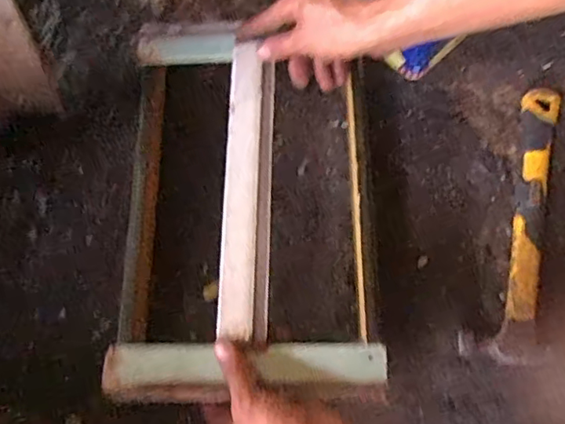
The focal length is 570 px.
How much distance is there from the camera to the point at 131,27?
2.199ft

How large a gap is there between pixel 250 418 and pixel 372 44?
318mm

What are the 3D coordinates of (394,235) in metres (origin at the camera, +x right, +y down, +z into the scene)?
(0.115, 0.024, 0.587)

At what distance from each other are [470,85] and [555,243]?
0.625 ft

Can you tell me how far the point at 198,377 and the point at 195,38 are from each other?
0.341 meters

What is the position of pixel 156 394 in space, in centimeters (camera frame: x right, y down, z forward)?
(-10.4, 15.1, 47.1)

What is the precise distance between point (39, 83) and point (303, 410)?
1.310 feet

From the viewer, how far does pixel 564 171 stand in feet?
1.897

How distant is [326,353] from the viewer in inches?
18.67

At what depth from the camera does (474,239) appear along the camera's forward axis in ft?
1.866

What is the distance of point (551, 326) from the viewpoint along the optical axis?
21.30 inches

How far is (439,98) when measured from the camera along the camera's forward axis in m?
0.624

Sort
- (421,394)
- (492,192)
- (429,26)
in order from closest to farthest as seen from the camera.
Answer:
(429,26)
(421,394)
(492,192)

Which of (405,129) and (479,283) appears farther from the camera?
(405,129)

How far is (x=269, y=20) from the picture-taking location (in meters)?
0.546

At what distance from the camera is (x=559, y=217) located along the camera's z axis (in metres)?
0.568

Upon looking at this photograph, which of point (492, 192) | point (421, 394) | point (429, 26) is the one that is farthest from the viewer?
point (492, 192)

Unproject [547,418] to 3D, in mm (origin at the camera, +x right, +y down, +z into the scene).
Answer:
(237, 184, 511)

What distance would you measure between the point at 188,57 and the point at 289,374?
1.103ft

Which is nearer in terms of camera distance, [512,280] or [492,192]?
[512,280]

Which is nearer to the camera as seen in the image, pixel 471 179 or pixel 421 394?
pixel 421 394

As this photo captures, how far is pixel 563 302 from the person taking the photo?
0.546 meters

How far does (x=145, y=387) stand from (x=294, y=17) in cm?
35.2
